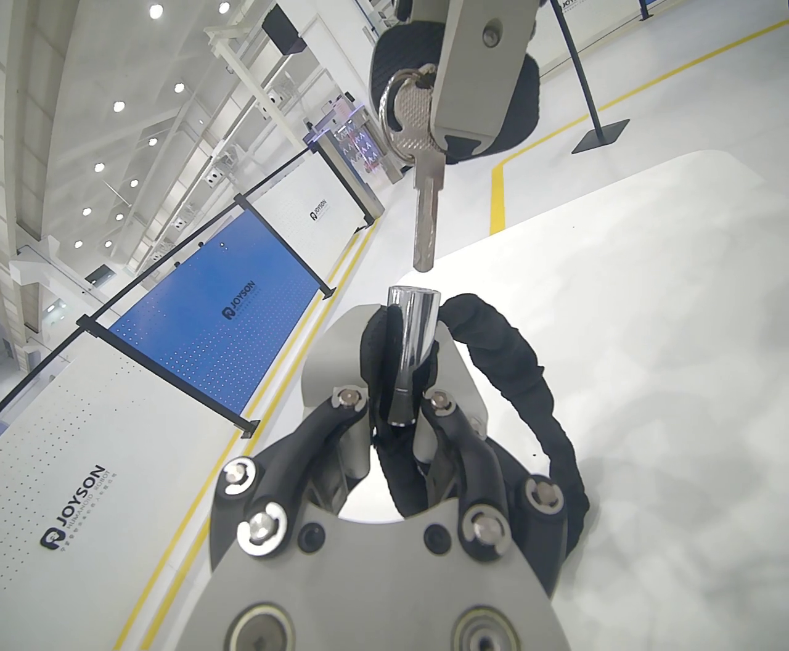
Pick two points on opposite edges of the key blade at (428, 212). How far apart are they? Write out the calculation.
Actual span: about 3.8 cm
Endpoints: (427, 271), (430, 150)
Span in pixels = sqrt((430 - 427)^2 + (271 - 150)^2) = 121 px
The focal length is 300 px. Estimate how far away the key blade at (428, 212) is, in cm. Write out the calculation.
Distance from the camera = focal length * actual span / span in pixels = 300 * 3.8 / 121 = 9.4 cm
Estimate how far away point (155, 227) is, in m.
5.282
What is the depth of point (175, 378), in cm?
181.5
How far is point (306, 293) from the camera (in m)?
2.824
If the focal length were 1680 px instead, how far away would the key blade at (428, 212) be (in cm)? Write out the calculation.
Distance from the camera = focal length * actual span / span in pixels = 1680 * 3.8 / 121 = 52.8 cm
